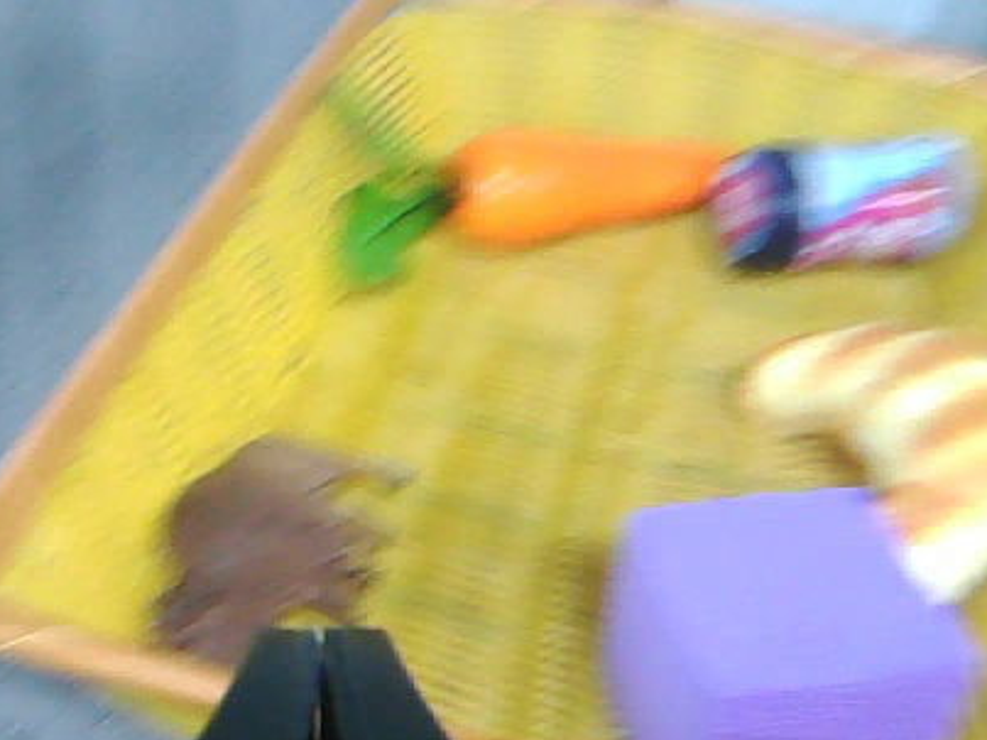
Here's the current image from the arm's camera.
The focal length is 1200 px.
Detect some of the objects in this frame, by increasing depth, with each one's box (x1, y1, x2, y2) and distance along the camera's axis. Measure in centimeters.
1. brown toy: [157, 436, 411, 664], 31.3 cm
2. blue can: [708, 135, 977, 272], 44.8 cm
3. orange carrot: [443, 127, 732, 247], 45.3 cm

